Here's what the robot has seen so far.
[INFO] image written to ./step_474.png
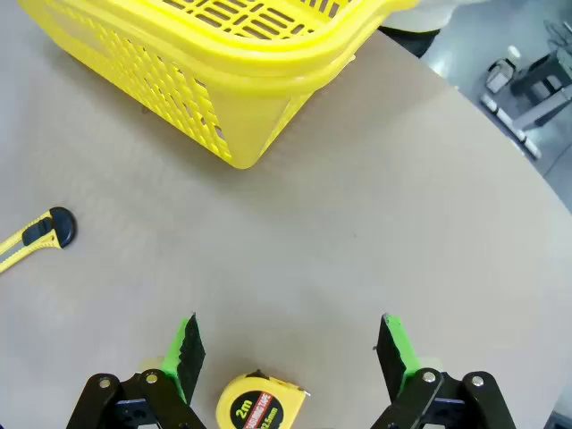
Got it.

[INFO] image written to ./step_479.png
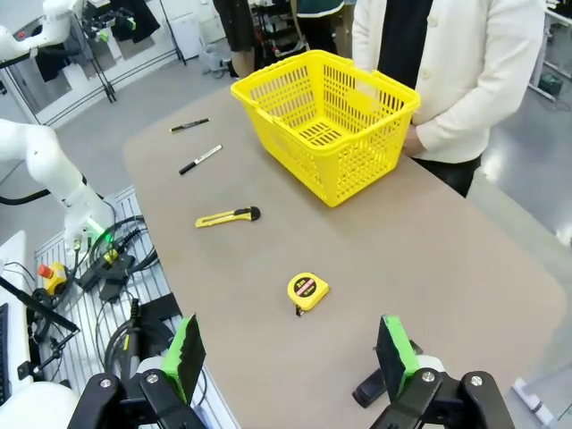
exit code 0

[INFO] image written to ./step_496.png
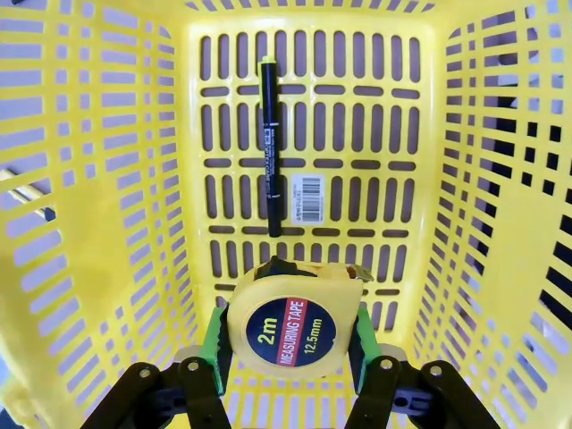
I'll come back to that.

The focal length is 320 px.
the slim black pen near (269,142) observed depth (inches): 8.6
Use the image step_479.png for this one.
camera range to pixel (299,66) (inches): 29.1
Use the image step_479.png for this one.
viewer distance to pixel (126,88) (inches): 142.6
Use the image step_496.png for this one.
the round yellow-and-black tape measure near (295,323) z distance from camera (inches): 4.8
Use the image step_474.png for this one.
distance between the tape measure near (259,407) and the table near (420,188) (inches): 9.2
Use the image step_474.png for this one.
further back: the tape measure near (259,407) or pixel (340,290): pixel (340,290)
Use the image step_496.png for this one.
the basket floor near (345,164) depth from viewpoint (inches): 9.1
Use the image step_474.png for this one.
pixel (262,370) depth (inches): 9.3
